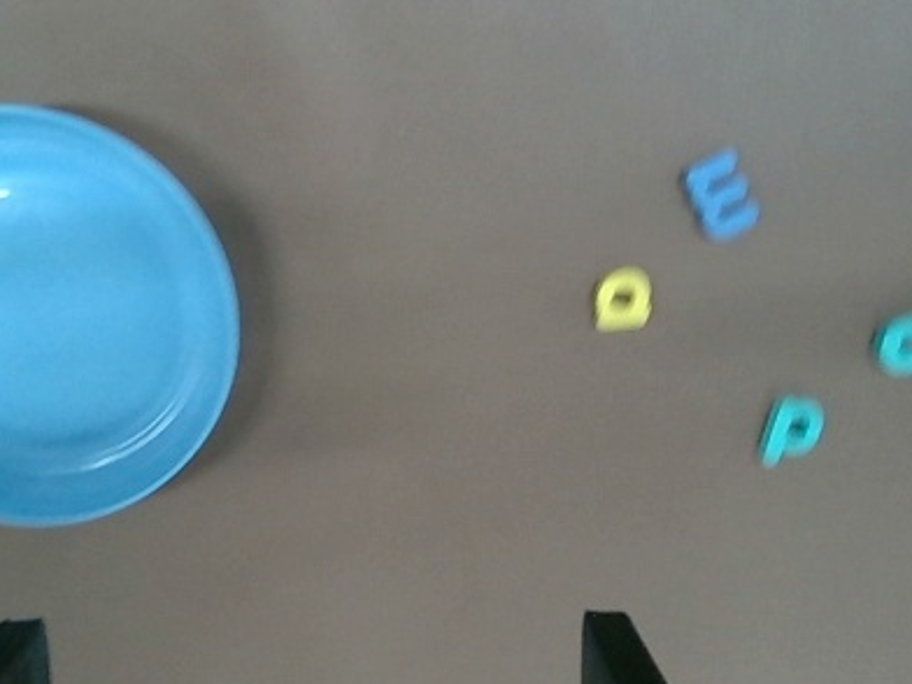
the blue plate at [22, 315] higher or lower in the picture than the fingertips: higher
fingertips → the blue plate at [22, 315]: 311 mm
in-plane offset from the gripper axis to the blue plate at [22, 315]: 159 mm left; 28 mm up
